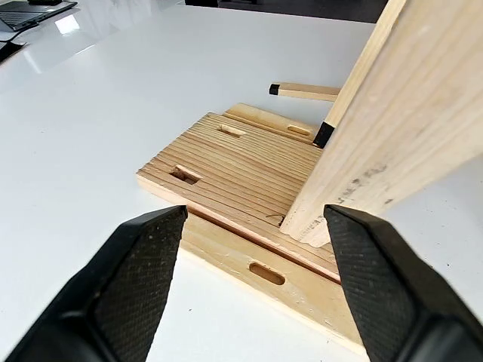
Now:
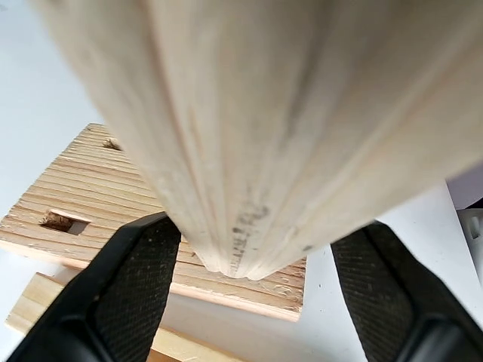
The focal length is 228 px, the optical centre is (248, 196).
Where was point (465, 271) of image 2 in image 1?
out of view
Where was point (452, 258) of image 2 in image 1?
out of view
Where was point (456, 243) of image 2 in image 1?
out of view
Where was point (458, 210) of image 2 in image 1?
out of view
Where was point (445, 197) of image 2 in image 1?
out of view
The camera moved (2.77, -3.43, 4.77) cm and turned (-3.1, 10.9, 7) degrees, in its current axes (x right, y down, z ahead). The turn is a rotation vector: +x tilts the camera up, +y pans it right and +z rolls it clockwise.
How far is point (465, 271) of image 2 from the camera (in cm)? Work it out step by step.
In image 1: out of view, so can't triangulate
Depth ≈ 19.6 cm
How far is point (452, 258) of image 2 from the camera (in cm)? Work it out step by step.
In image 1: out of view, so can't triangulate
Depth ≈ 20.2 cm
